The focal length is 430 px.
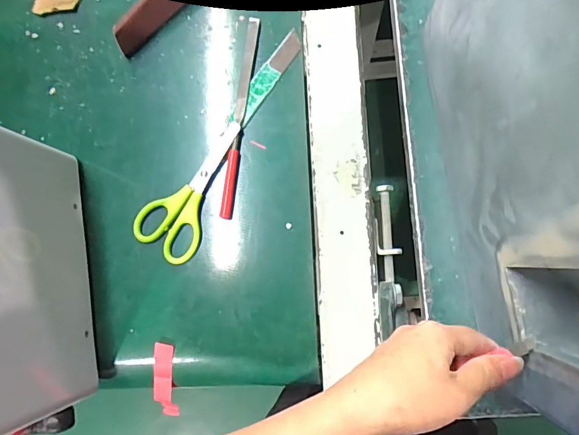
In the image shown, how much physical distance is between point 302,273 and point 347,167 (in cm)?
9.7

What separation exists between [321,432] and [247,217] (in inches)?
7.87

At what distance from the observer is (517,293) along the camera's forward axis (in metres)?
0.279

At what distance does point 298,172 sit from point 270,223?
0.051 metres

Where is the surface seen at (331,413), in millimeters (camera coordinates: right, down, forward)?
(22, 100, 218)

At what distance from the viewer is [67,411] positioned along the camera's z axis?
0.336 meters

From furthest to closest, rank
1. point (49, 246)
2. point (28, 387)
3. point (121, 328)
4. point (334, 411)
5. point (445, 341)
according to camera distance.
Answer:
point (121, 328)
point (49, 246)
point (28, 387)
point (445, 341)
point (334, 411)

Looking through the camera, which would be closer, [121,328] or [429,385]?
[429,385]

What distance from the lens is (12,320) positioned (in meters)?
0.279

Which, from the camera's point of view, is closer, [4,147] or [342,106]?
[4,147]

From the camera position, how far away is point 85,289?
36.7 centimetres

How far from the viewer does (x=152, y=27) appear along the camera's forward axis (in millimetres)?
393

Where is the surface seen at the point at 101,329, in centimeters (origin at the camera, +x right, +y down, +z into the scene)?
(-16.5, 9.8, 37.4)

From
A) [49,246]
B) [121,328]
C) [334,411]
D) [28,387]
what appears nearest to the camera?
[334,411]

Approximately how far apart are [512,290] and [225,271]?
22.0cm

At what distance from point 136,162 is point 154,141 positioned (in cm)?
2.5

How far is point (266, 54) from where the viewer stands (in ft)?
1.270

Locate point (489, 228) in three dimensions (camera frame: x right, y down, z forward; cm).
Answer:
(14.0, 0.8, 29.8)

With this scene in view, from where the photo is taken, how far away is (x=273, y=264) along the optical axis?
1.207ft

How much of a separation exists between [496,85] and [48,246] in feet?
1.079

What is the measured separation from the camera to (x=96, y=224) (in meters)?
0.388

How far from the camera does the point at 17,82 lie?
0.411 metres
